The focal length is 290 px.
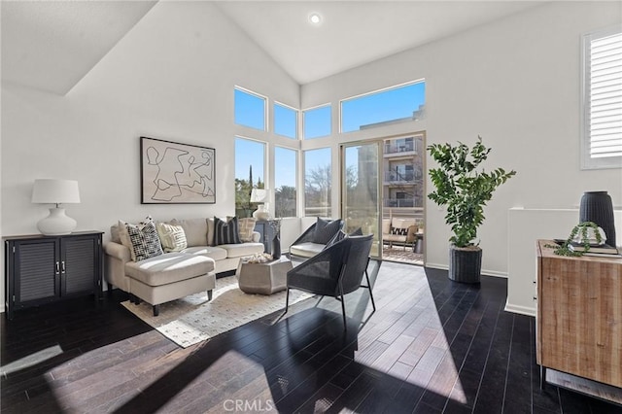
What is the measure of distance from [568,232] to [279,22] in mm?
5386

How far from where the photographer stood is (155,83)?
14.5 ft

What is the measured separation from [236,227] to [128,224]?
1560 mm

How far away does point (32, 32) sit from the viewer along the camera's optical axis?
2.28m

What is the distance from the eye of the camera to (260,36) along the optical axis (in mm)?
5793

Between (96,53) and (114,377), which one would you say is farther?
(96,53)

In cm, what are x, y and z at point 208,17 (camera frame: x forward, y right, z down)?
(512, -181, -334)

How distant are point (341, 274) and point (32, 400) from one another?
7.27 feet

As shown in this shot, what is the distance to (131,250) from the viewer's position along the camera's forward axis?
338 cm

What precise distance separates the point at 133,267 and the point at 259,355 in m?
1.88

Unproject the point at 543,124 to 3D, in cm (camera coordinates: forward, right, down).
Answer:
(415, 334, -118)

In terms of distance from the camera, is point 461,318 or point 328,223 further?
point 328,223

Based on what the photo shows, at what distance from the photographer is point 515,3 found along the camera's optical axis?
4.21 meters

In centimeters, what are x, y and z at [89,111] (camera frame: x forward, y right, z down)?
(379, -290, -126)

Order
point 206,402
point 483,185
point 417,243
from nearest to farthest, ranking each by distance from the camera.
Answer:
point 206,402, point 483,185, point 417,243

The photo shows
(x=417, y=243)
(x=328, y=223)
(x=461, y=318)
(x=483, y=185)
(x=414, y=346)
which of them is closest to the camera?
(x=414, y=346)

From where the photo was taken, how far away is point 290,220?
6777 millimetres

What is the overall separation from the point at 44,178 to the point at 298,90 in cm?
527

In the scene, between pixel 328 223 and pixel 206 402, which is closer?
pixel 206 402

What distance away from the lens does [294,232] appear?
6.91 meters

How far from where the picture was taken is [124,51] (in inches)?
161

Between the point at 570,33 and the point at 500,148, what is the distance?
1677mm

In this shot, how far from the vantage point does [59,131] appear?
11.6 feet
